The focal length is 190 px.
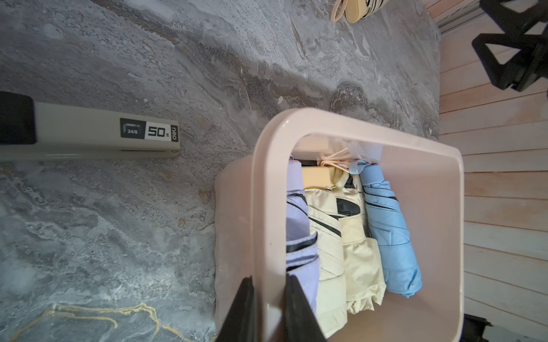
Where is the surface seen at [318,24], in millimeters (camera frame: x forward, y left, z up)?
(294, -76, 217)

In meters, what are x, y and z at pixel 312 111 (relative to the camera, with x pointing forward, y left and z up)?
(0.091, -0.021, 0.028)

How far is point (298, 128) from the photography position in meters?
0.087

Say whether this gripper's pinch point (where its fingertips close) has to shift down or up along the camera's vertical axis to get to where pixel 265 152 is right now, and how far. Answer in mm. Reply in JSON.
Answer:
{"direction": "up", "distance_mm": 59}

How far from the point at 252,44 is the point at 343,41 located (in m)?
0.186

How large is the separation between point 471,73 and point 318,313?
774 millimetres

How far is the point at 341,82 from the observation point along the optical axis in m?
0.326

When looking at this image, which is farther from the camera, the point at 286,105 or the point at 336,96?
the point at 336,96

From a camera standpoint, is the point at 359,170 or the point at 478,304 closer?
the point at 359,170

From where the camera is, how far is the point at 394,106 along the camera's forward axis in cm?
42.9

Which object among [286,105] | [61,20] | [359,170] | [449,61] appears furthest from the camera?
[449,61]

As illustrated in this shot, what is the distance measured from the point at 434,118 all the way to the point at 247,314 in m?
0.735

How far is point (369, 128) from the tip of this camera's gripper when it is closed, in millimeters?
101

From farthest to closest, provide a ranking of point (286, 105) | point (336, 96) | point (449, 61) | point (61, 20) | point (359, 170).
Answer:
1. point (449, 61)
2. point (336, 96)
3. point (286, 105)
4. point (359, 170)
5. point (61, 20)

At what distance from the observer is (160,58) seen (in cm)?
18.2

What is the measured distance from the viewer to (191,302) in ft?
0.648

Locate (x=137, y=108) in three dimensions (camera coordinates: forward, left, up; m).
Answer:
(0.172, 0.118, 0.056)

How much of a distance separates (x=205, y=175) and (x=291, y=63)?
0.187 metres

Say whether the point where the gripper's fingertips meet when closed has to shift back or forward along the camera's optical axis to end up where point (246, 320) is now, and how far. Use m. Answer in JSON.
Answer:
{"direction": "back", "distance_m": 0.030}

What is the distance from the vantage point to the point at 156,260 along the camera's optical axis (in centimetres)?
18.1

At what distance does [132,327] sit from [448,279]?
35.1 centimetres

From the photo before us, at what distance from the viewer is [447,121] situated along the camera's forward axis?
0.603 meters

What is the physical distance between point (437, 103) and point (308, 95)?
551mm

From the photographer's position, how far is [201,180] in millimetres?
203

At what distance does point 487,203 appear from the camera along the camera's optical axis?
21.06 inches

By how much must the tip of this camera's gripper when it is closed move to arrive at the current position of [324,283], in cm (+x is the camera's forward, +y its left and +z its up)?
(9.3, -5.5, -4.9)
